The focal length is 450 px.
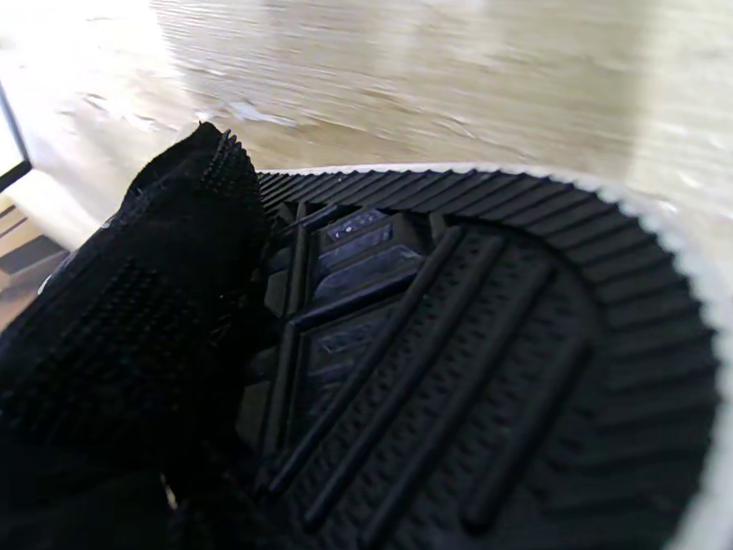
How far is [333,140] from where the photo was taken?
0.545 ft

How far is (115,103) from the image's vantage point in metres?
0.251

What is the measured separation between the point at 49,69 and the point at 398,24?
0.273 meters

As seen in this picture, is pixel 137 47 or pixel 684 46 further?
pixel 137 47

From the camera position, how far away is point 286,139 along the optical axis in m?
0.182

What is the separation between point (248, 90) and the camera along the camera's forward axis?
17.4cm

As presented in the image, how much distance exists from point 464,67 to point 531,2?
0.021m

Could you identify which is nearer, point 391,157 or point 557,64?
point 557,64

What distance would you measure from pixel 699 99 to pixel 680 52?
0.010 m

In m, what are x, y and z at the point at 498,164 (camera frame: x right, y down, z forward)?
(0.037, -0.032, 0.134)

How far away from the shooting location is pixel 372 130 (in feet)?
0.500

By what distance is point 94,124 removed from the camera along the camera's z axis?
11.51 inches

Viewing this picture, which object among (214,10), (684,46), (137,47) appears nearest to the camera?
(684,46)

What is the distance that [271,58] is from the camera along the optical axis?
0.509 ft

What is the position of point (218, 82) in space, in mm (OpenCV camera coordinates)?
(-62, -80, 181)

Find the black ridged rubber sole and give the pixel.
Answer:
(452, 367)

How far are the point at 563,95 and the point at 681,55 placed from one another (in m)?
0.022

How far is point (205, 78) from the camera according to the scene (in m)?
0.184
